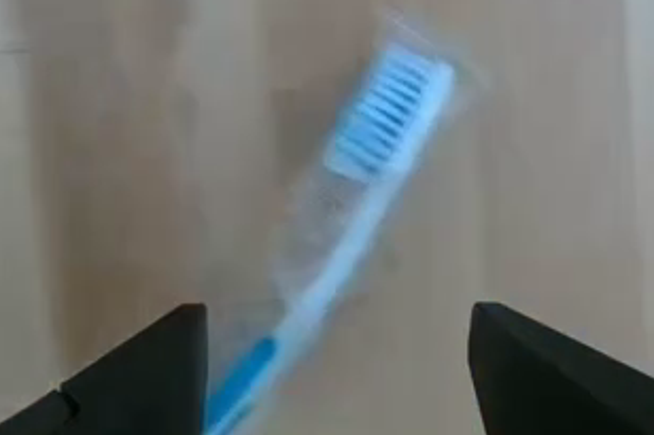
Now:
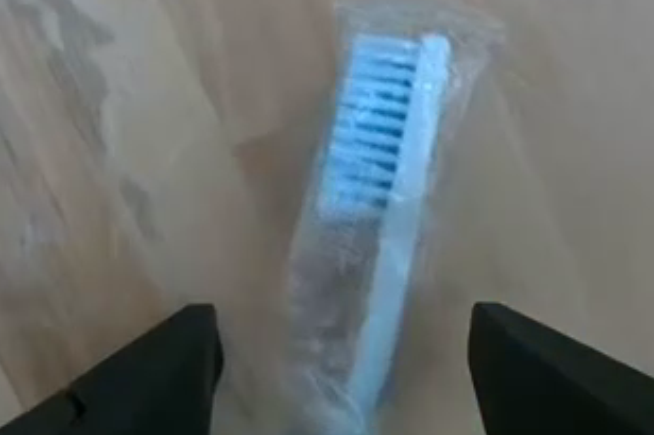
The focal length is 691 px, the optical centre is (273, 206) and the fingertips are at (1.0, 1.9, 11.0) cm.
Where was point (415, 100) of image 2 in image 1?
[421, 105]
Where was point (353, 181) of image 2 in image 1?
[358, 146]
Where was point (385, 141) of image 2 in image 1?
[390, 125]
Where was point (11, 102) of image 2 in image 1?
out of view
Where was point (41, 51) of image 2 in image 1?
out of view
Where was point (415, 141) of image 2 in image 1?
[412, 135]
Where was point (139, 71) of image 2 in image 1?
[219, 4]
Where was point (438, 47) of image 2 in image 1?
[445, 72]
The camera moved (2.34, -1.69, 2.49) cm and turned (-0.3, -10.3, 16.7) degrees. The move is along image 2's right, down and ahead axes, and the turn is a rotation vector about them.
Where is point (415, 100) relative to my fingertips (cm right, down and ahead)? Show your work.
In image 1: (421, 105)
Lens distortion: small
Corrected for the turn = (421, 105) rotated by (0.3, 10.3, -16.7) degrees = (517, 37)
Parallax in x = 517 - 415 = 102 px
Pixels from centre = 517 - 273 = 244 px
Depth = (focal length * move right - pixels from centre * move ahead) / parallax = (691 * 2.34 - 244 * 2.49) / 102 = (1616.94 - 607.56) / 102 = 1009.38 / 102 = 9.9 cm
Right of the camera = (x - centre x) * depth / focal length = (415 - 273) * 9.9 / 691 = 2.0 cm
Down from the camera = (y - centre y) * depth / focal length = (100 - 206) * 9.9 / 691 = -1.5 cm
Offset = (right, down, depth) - fingertips = (2.0, -1.5, 9.9) - (1.0, 1.9, 11.0) = (1.0, -3.4, -1.1) cm
Between the fingers? no
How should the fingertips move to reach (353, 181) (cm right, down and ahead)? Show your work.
In image 1: (358, 146)
Lens distortion: small
Corrected for the turn = (358, 146) rotated by (0.3, 10.3, -16.7) degrees = (464, 99)
Parallax in x = 464 - 353 = 111 px
Pixels from centre = 464 - 273 = 191 px
Depth = (focal length * move right - pixels from centre * move ahead) / parallax = (691 * 2.34 - 191 * 2.49) / 111 = (1616.94 - 475.59) / 111 = 1141.35 / 111 = 10.3 cm
Right of the camera = (x - centre x) * depth / focal length = (353 - 273) * 10.3 / 691 = 1.2 cm
Down from the camera = (y - centre y) * depth / focal length = (181 - 206) * 10.3 / 691 = -0.4 cm
Offset = (right, down, depth) - fingertips = (1.2, -0.4, 10.3) - (1.0, 1.9, 11.0) = (0.2, -2.3, -0.7) cm
Between the fingers? no
